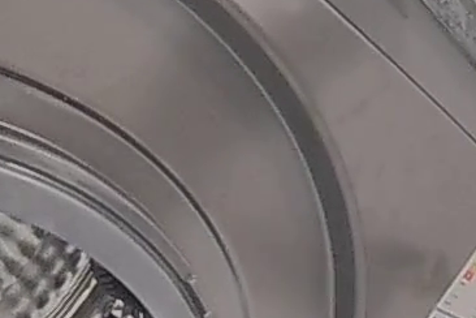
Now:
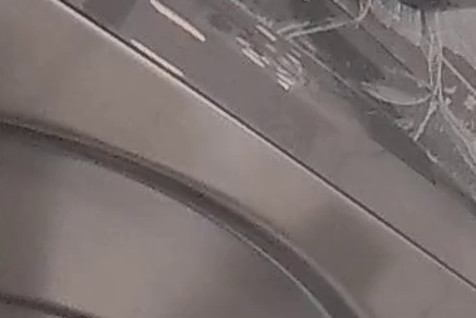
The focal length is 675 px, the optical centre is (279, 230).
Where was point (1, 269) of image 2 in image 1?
out of view
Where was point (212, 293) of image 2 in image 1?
[157, 64]
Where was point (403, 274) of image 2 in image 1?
[345, 58]
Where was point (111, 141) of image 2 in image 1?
out of view
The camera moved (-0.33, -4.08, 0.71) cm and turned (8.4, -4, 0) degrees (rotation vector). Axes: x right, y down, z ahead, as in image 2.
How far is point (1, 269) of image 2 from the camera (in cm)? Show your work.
In image 1: out of view, so can't triangulate
Depth ~ 17.0 cm
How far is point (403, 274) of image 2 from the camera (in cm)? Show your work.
In image 1: (345, 58)
Lens distortion: small
With the camera's turn undone = (345, 58) rotated by (-8.4, 4, 0) degrees = (391, 159)
Disparity in y = 159 - 274 = -115 px
Pixels from centre = 159 - 230 = -71 px
Depth = (focal length * move down - pixels from centre * move ahead) / disparity = (675 * (-4.08) - (-71) * 0.71) / (-115) = (-2754 - (-50.41)) / (-115) = -2703.59 / (-115) = 23.5 cm
